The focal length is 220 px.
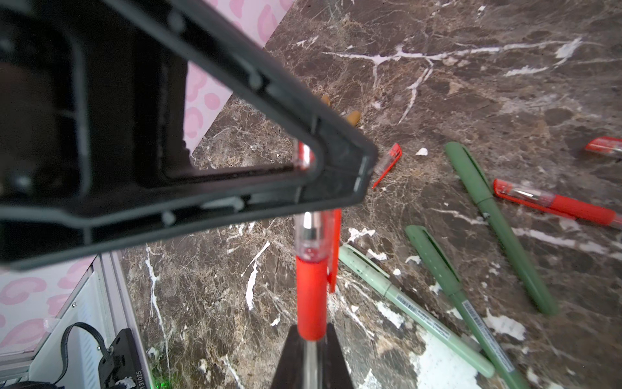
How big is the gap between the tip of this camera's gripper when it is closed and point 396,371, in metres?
0.141

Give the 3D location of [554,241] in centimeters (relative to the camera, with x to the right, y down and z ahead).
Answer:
(18.1, 3.2, 16.1)

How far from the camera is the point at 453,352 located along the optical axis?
16.7cm

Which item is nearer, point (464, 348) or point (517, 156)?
point (464, 348)

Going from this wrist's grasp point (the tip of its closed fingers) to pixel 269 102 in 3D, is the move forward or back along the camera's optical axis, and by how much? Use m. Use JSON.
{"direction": "back", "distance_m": 0.049}

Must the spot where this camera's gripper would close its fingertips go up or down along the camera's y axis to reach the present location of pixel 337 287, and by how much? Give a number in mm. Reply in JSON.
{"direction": "down", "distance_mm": 38}

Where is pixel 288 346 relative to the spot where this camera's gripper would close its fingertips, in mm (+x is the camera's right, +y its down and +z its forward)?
(-6, -2, -20)

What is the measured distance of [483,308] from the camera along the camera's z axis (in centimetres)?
16.7

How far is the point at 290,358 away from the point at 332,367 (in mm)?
13

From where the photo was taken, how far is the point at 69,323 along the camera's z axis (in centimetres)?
43.7

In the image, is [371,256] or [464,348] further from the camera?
[371,256]

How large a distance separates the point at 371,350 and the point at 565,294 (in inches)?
5.68

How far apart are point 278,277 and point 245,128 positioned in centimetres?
24.4

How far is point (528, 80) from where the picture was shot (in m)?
0.201

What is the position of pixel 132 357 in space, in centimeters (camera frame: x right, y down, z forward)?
(-25.5, 22.0, 31.4)

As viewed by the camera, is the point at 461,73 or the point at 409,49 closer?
the point at 461,73

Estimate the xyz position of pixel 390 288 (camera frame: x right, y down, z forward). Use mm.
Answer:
(71, 76, 190)

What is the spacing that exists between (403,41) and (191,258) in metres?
0.413

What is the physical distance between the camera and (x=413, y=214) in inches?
8.28

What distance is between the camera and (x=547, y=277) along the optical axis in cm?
15.6

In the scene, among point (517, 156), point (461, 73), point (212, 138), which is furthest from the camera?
point (212, 138)

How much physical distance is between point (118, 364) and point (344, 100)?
0.480m

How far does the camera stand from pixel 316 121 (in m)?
0.049

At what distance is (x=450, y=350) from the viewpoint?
0.550ft

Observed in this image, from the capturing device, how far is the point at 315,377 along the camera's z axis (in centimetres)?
7.3

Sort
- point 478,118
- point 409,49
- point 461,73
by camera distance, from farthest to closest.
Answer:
point 409,49 > point 461,73 > point 478,118

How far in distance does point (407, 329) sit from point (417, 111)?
0.205 metres
